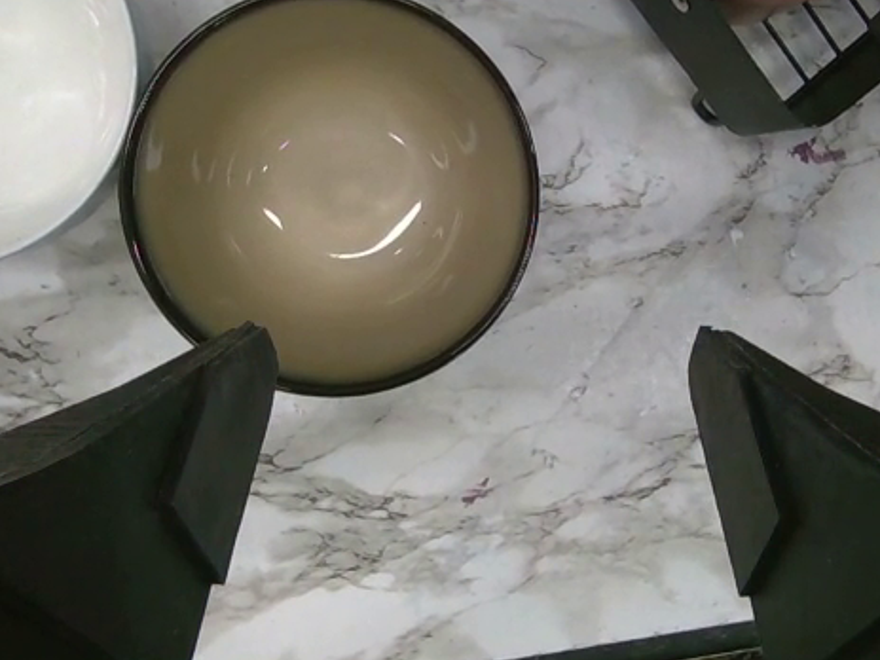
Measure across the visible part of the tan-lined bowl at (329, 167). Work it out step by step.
True span: about 12.2 cm
Edge pixels: (148, 87), (517, 286)
Span in pixels = sqrt((517 - 148)^2 + (286 - 87)^2) = 419 px
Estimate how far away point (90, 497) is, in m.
0.086
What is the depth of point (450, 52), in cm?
23.0
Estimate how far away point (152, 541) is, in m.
0.102
